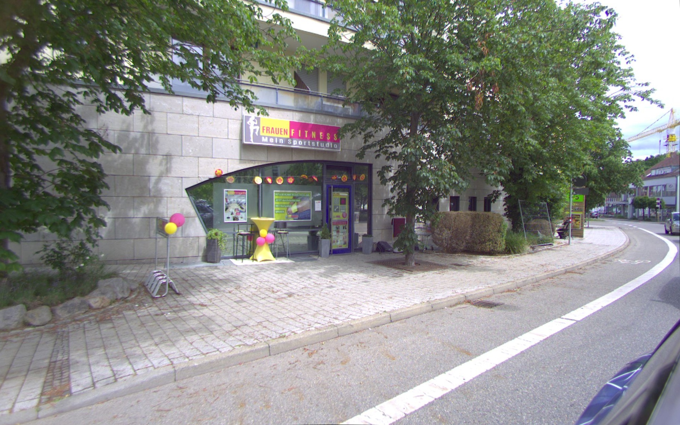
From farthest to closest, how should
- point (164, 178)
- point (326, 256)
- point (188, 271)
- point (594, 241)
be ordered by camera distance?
point (594, 241) > point (326, 256) > point (164, 178) > point (188, 271)

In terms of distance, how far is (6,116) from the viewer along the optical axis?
4.60 meters

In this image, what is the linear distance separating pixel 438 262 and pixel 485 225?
9.58 feet

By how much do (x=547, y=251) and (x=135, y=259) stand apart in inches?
540

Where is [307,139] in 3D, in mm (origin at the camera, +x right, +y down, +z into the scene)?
(-823, -1967, 10327)

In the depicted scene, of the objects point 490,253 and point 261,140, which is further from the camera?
point 490,253

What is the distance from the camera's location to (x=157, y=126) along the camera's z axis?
8.80m

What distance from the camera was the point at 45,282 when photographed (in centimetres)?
567

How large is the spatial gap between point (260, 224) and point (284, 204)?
1155mm

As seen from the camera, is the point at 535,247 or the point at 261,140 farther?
the point at 535,247

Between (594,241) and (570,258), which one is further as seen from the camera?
(594,241)

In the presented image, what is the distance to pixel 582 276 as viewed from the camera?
863 centimetres

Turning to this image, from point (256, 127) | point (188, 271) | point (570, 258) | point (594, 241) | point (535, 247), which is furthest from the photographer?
point (594, 241)

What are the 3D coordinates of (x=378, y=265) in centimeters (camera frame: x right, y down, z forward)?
(111, 144, 917)

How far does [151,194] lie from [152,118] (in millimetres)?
1813

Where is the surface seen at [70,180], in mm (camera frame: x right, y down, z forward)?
(-4044, -415, 5371)

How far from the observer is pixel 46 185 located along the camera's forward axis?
5371 millimetres

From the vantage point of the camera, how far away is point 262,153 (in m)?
9.94

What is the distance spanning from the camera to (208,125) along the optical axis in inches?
366

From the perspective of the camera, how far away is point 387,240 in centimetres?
1219

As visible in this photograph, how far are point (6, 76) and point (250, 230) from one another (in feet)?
22.9

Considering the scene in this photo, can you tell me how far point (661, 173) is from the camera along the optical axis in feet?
206

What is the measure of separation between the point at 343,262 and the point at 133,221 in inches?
213
